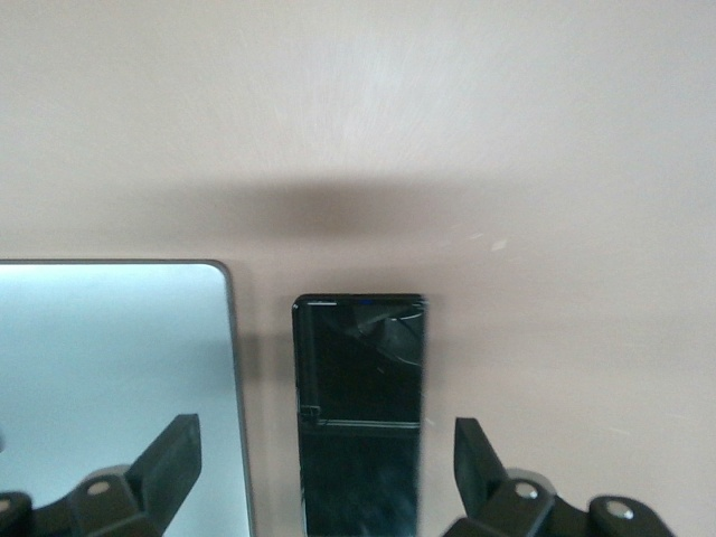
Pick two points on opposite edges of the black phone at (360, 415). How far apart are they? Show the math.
True size ≈ 6.9 cm
Edge pixels: (298, 415), (421, 415)
Size in the image = 421 - 298 = 123 px
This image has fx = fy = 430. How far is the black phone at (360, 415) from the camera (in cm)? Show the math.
Depth = focal length × true size / size in the image = 430 × 6.9 / 123 = 24.1 cm
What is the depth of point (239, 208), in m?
0.222
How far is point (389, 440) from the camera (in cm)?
24.7
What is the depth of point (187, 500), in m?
0.261
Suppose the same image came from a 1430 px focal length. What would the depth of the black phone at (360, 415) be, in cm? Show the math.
Depth = focal length × true size / size in the image = 1430 × 6.9 / 123 = 80.2 cm
